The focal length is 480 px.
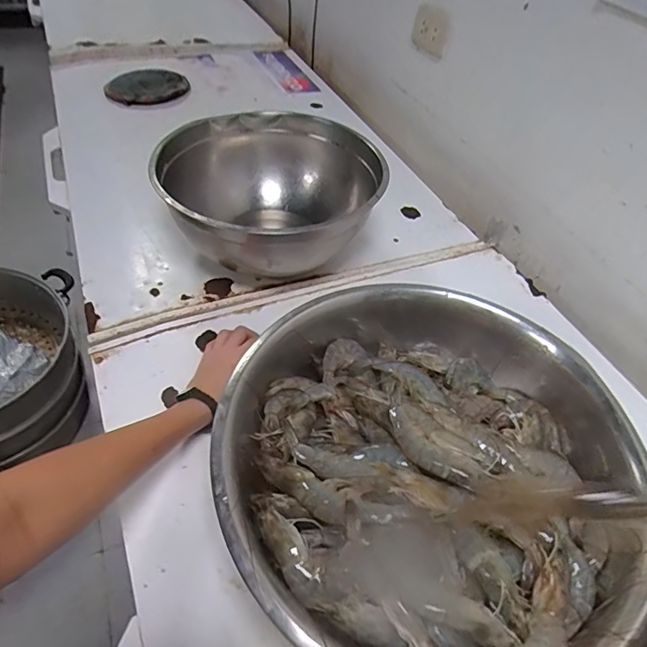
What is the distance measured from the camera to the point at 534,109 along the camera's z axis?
879 mm

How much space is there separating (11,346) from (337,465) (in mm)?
1271

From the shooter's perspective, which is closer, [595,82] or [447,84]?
[595,82]

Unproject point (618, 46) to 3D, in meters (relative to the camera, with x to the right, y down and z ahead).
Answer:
(0.439, -0.412, 0.719)

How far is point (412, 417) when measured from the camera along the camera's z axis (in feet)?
1.484

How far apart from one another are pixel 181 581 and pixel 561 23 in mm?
971

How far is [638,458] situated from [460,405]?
15.6cm

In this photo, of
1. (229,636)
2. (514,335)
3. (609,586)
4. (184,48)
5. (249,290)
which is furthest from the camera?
(184,48)

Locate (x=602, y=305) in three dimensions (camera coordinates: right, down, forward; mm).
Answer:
(451, -29, 780)

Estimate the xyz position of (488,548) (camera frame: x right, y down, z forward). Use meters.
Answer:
(0.125, 0.170, 0.366)

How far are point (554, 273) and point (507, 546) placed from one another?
606 mm

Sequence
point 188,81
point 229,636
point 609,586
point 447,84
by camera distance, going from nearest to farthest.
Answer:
point 609,586
point 229,636
point 447,84
point 188,81

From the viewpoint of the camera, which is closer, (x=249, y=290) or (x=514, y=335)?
(x=514, y=335)

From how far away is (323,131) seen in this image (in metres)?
0.818

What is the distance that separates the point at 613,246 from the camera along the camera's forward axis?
2.473ft

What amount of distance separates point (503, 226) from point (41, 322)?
4.604ft

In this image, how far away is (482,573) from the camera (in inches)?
13.98

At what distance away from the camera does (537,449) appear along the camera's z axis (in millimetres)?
463

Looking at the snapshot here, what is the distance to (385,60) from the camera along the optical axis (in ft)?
4.368

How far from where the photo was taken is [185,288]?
743 mm

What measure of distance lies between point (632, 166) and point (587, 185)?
3.12 inches

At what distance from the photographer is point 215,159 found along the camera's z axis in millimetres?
822

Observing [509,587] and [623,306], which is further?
[623,306]
